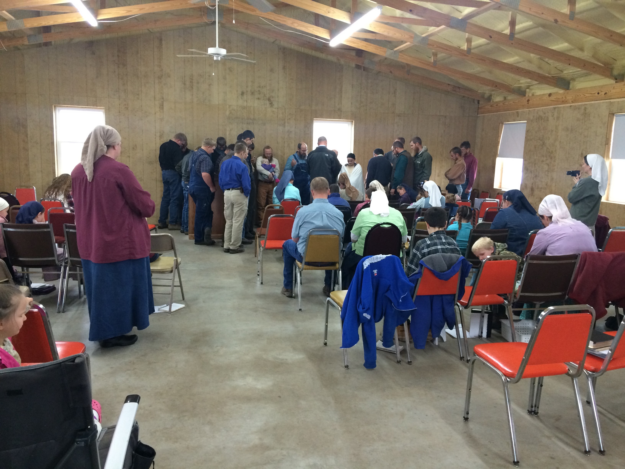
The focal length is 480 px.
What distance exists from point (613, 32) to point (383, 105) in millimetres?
5292

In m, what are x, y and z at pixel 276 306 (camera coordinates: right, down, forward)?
(-0.35, 0.69, 4.66)

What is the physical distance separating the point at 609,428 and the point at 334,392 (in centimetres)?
155

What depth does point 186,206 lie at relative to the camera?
28.1ft

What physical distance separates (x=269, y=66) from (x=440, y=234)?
781 cm

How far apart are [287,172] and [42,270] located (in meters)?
3.84

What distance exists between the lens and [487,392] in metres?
3.02

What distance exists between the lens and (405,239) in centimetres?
446

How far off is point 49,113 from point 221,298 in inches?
262

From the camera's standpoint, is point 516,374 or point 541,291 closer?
point 516,374

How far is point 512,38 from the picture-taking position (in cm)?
679

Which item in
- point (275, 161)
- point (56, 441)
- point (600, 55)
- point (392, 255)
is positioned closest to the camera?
point (56, 441)

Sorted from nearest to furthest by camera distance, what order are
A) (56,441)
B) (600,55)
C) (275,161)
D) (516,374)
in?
(56,441) → (516,374) → (600,55) → (275,161)

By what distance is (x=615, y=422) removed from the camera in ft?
8.91

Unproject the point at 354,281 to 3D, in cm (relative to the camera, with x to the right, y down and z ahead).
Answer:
(27, 30, 309)

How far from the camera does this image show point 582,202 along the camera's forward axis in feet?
17.9

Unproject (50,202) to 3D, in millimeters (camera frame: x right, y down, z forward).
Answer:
(-3196, -384, 5836)

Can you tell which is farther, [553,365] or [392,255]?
[392,255]

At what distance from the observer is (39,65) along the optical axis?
29.3ft

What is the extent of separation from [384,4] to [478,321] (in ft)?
14.0

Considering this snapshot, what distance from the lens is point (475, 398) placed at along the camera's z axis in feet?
9.64

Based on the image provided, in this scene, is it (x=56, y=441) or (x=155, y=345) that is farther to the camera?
(x=155, y=345)

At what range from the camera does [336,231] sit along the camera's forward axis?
14.2ft
